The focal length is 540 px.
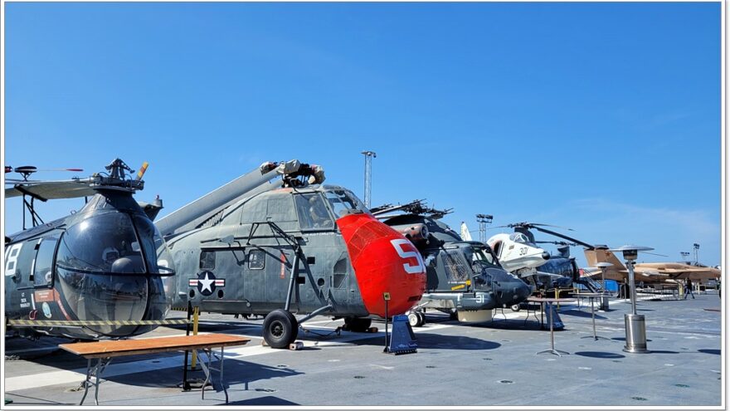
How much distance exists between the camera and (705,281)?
59.4m

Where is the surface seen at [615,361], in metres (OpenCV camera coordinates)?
(4.80, 2.99, 10.45)

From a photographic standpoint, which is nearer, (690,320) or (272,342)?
(272,342)

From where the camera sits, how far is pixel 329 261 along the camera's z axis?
12.6 metres

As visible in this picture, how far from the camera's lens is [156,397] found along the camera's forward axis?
7176 millimetres

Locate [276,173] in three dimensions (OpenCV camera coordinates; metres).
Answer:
(-2.45, -0.87, 15.07)

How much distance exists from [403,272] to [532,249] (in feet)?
51.5

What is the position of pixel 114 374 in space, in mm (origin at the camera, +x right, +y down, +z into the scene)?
(-4056, 2731, 8828)

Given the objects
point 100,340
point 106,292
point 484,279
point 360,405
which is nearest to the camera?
point 360,405

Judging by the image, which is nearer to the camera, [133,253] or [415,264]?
[133,253]

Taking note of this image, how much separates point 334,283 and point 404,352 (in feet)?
7.42

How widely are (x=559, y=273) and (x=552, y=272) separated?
0.74 metres

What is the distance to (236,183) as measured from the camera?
16812mm

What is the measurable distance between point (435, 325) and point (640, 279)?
39437 millimetres

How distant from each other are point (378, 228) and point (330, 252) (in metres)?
1.28

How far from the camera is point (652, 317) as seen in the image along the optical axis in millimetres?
21875

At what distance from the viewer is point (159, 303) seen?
29.1ft

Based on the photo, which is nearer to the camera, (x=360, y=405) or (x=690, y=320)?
(x=360, y=405)

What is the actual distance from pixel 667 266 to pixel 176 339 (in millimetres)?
55241

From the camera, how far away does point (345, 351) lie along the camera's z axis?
1180 centimetres

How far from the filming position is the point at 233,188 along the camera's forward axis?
55.1 ft

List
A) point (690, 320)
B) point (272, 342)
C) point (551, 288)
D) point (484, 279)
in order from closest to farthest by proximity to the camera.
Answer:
point (272, 342), point (484, 279), point (690, 320), point (551, 288)

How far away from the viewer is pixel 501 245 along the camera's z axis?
27.5m
